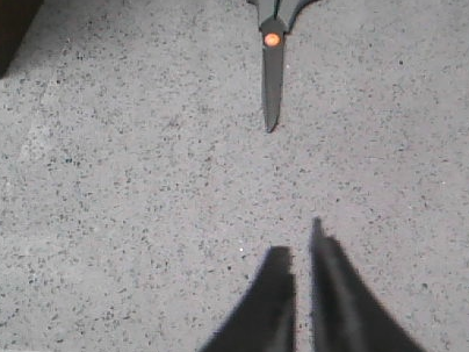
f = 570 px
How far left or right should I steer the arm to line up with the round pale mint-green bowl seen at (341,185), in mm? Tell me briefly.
There isn't a round pale mint-green bowl in this view.
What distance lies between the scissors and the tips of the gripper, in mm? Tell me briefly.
Looks like 340 mm.
